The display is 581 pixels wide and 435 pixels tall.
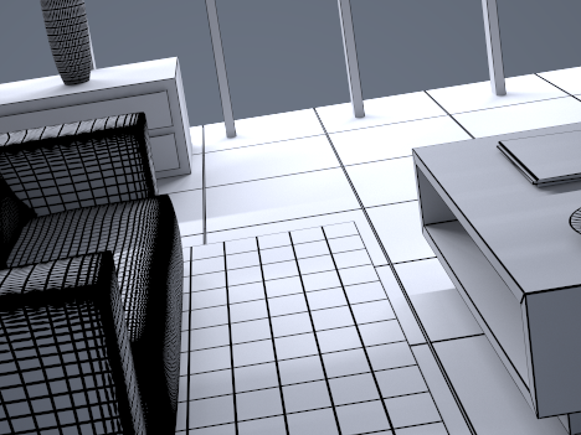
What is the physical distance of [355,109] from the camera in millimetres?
5518

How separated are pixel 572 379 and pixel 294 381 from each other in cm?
81

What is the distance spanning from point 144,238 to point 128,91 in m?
1.77

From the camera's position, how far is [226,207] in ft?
14.4

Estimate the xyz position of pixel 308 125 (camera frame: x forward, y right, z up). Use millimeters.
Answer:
(5507, 90, 464)

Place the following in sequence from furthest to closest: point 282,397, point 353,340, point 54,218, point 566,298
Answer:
point 54,218, point 353,340, point 282,397, point 566,298

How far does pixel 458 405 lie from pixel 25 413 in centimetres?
102

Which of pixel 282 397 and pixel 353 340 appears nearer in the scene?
pixel 282 397

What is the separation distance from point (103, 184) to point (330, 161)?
1.48 meters

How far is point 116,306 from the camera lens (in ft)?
7.53

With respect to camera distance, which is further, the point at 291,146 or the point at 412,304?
the point at 291,146

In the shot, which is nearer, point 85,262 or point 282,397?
point 85,262

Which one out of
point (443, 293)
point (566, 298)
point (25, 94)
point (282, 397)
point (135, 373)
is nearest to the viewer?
point (566, 298)

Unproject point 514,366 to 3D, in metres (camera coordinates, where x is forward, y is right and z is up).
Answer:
(2.50, 0.50, -0.33)

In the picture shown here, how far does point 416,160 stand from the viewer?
3353 mm

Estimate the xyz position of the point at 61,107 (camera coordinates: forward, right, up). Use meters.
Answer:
(4.79, -1.01, 0.49)

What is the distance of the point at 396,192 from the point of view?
4280 millimetres

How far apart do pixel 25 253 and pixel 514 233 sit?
1468 mm

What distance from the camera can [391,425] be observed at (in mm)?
2623

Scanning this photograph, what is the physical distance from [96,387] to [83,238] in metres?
1.09

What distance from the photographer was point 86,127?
362 centimetres

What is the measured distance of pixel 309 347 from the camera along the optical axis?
10.1ft

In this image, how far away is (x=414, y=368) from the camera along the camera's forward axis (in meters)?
2.88
